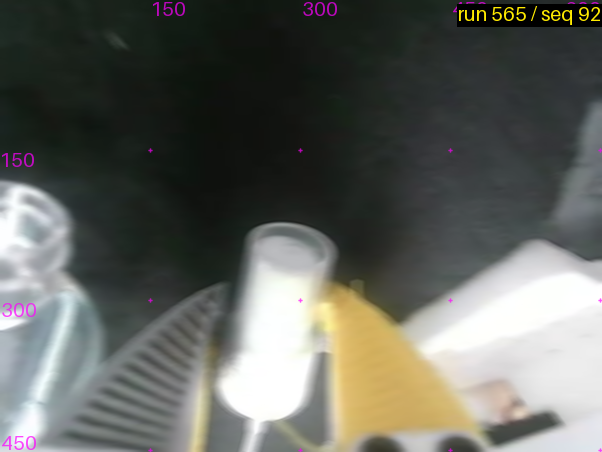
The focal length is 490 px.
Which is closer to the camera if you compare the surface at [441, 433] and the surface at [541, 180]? the surface at [441, 433]
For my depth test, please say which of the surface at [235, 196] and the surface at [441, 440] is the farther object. the surface at [235, 196]
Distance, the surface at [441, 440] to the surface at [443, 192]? approx. 73 millimeters
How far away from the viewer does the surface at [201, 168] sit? approx. 117 millimeters
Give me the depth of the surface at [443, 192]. approx. 135 millimeters
